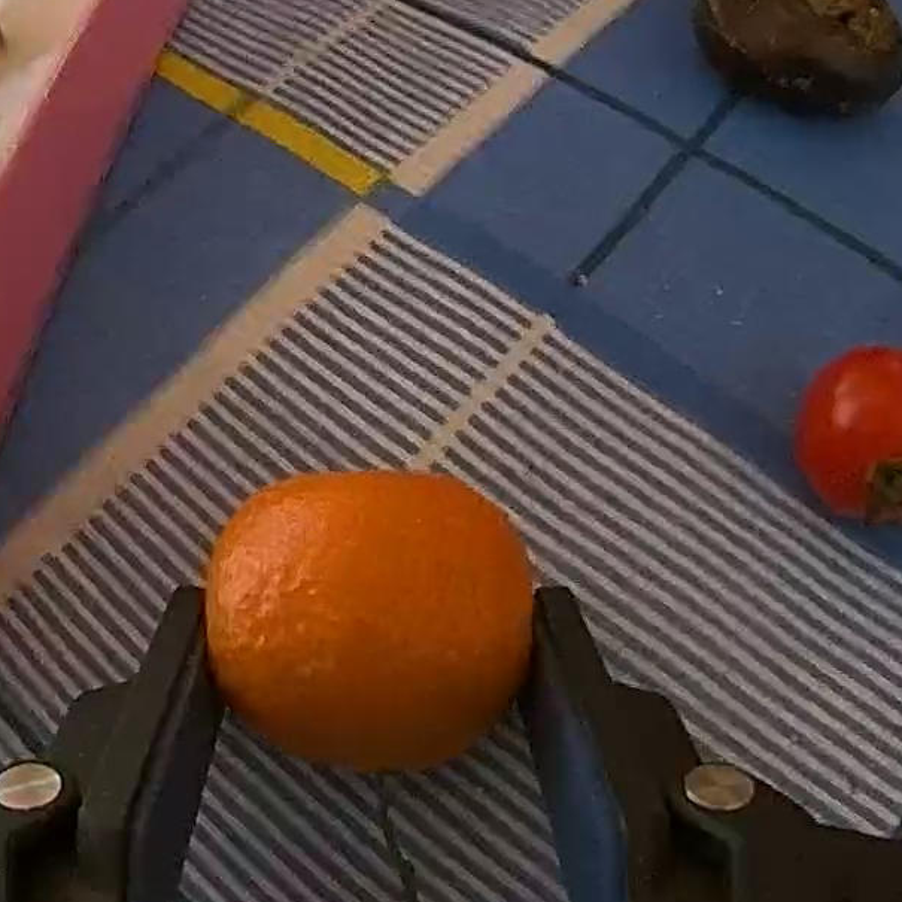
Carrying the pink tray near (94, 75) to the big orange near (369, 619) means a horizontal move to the right in the frame.
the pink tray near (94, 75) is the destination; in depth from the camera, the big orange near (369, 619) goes farther
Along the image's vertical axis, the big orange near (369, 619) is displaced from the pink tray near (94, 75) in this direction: down.
